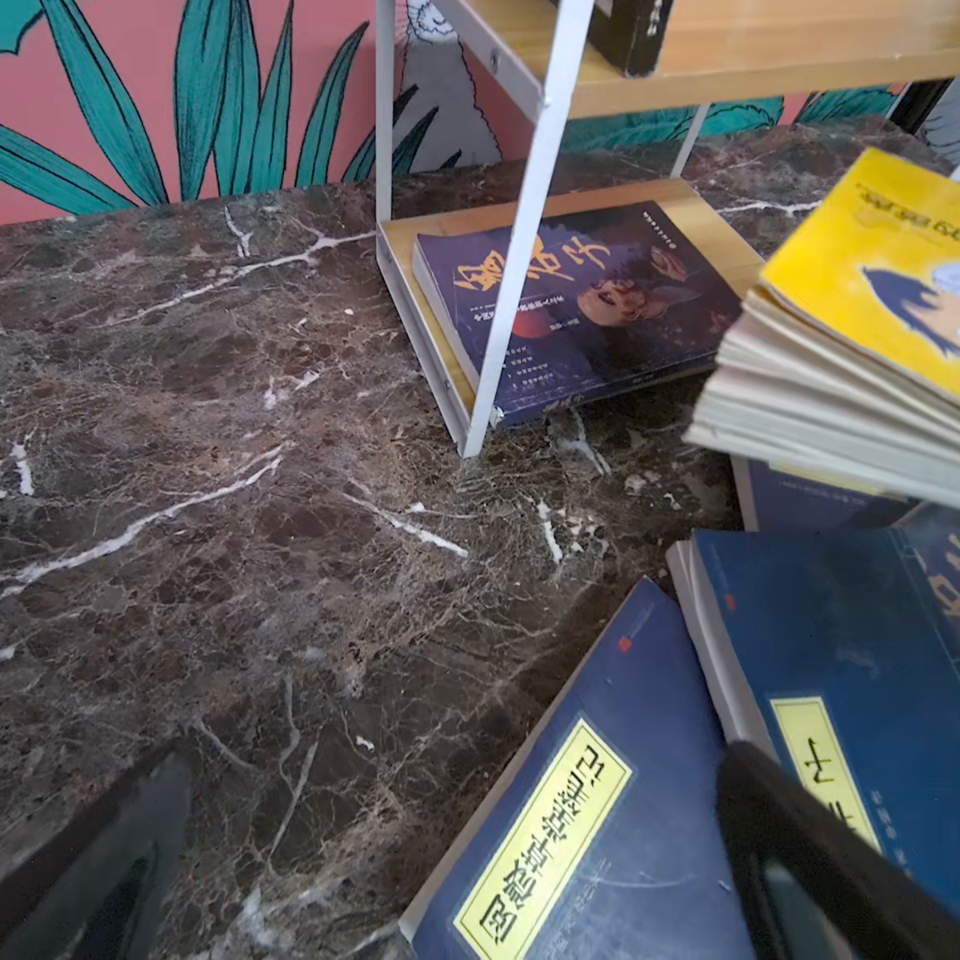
[INFO] the yellow label at (514, 894) lateral side relative to the gripper: right
[INFO] fingertip distance (the white shelf post at (525, 218)) (mm): 196
[INFO] TCP lateral offset to the labelled navy book at (626, 308) (mm; use signs: + is right): 128
[INFO] the yellow book at (941, 328) left or right of hand: right
[INFO] forward gripper travel left to the yellow book at (941, 328) (mm): 115
